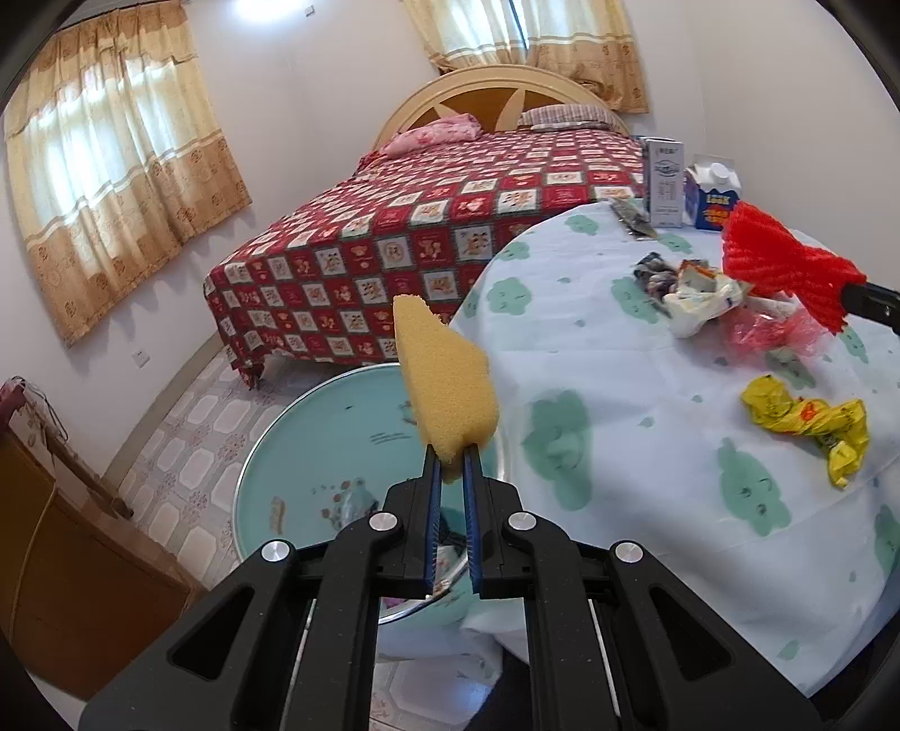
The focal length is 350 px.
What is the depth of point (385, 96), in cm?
206.1
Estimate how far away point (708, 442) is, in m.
0.153
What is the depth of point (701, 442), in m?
0.153
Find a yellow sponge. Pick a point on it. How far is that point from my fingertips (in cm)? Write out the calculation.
Where the fingertips would meet: at (449, 460), depth ≈ 13.1 cm
Yellow sponge: at (445, 369), depth ≈ 13.5 cm
Forward = object depth - fingertip depth = 13.5 - 13.1 = 0.4 cm
Right of the fingertips ≈ -0.2 cm
Down from the fingertips ≈ -3.5 cm
Total distance = sqrt(forward^2 + right^2 + down^2) = sqrt(0.4^2 + (-0.2)^2 + (-3.5)^2) = 3.5 cm
